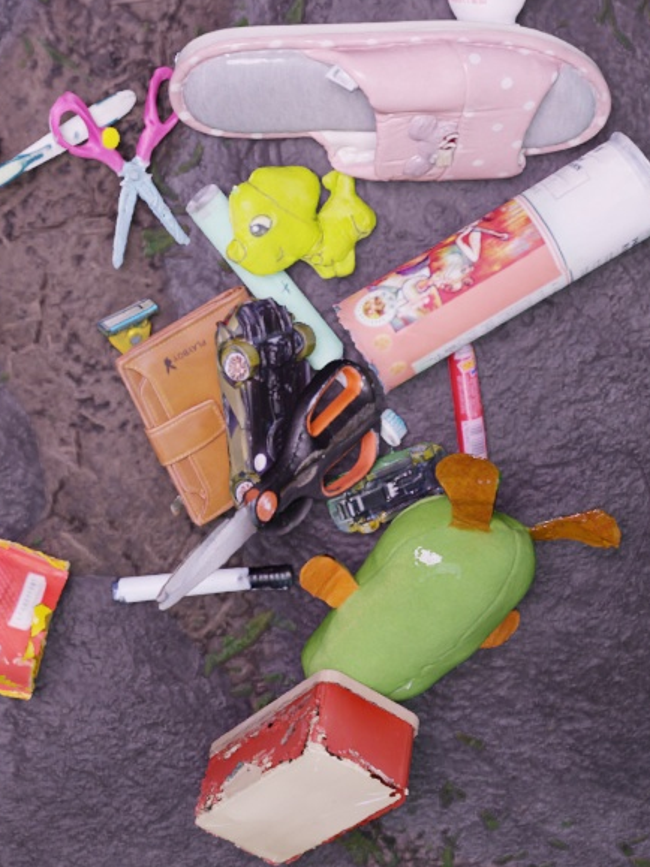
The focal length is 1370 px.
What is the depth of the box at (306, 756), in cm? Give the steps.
Edge pixels: (201, 829), (411, 712)
True span parallel to the image plane ≈ 16.9 cm
Span in pixels = √((411 − 201)² + (829 − 712)²) = 240 px
Depth = focal length × true span / span in pixels = 1370 × 16.9 / 240 = 96.5 cm
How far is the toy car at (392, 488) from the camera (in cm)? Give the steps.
Edge pixels: (330, 517), (444, 452)
True span parallel to the image plane ≈ 9.2 cm
Span in pixels = √((444 − 330)² + (517 − 452)²) = 131 px
Depth = focal length × true span / span in pixels = 1370 × 9.2 / 131 = 96.2 cm
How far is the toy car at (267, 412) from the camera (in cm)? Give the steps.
Edge pixels: (250, 299), (250, 504)
True span parallel to the image plane ≈ 13.3 cm
Span in pixels = 504 − 299 = 205 px
Depth = focal length × true span / span in pixels = 1370 × 13.3 / 205 = 88.9 cm
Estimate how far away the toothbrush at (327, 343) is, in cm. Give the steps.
Edge pixels: (197, 193), (398, 442)
True span parallel to the image plane ≈ 21.5 cm
Span in pixels = √((398 − 197)² + (442 − 193)²) = 320 px
Depth = focal length × true span / span in pixels = 1370 × 21.5 / 320 = 92.0 cm
